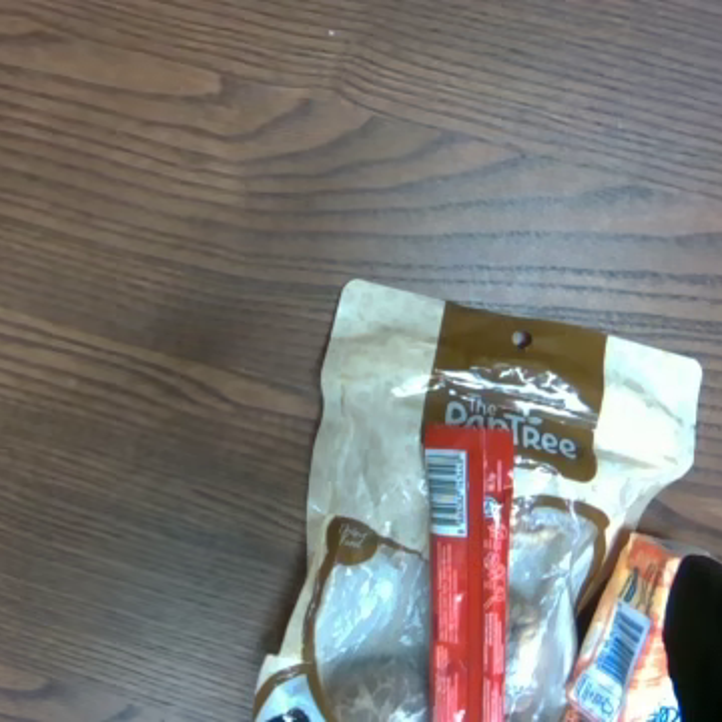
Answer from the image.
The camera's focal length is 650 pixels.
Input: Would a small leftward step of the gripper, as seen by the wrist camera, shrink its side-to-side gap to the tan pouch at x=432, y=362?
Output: no
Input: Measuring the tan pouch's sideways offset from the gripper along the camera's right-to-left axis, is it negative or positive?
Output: negative
